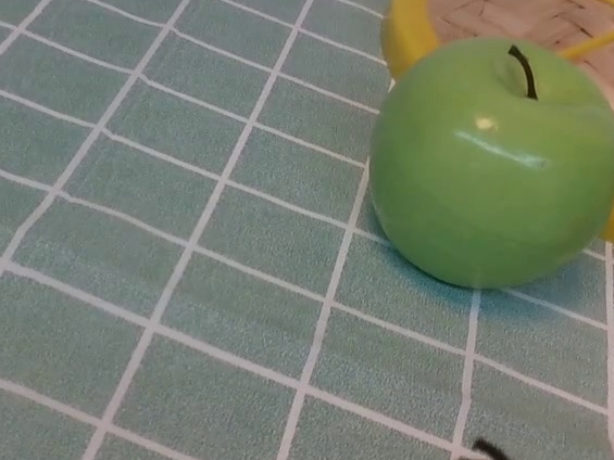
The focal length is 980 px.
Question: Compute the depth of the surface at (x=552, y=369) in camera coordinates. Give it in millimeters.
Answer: About 325 mm.

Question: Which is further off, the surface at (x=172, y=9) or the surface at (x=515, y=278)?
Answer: The surface at (x=172, y=9).

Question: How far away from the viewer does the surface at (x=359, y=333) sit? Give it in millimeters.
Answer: It's roughly 307 mm from the lens.

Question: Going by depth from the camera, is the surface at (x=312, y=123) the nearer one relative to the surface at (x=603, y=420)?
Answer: No.

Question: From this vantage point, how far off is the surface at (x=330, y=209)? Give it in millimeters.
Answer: Looks like 347 mm.

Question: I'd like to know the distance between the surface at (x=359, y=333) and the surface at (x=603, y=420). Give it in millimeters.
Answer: Somewhere around 81 mm.

